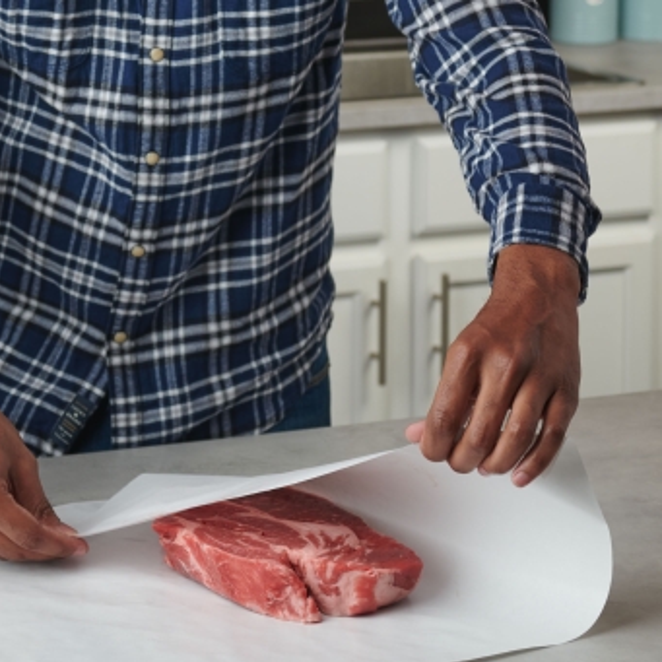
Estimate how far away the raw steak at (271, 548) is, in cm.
164.7
